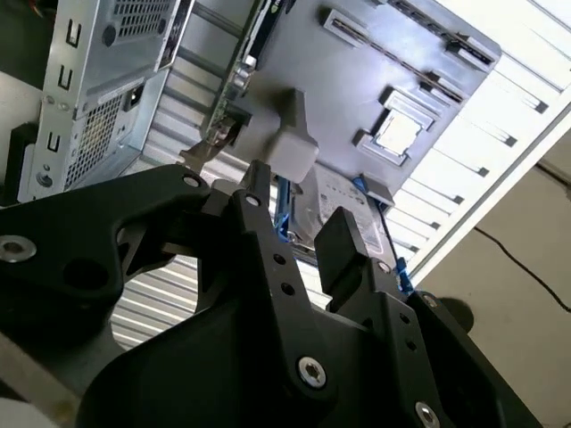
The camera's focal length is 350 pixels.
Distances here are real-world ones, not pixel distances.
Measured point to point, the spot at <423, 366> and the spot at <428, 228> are 37.2 centimeters apart.
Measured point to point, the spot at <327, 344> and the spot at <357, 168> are 31.1 centimeters apart.
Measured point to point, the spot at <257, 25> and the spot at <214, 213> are 18.8 centimeters apart.
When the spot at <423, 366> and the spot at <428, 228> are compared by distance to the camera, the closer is the spot at <423, 366>.
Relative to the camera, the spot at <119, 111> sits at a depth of 29.0 centimeters.
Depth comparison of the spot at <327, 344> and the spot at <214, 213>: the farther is the spot at <214, 213>.
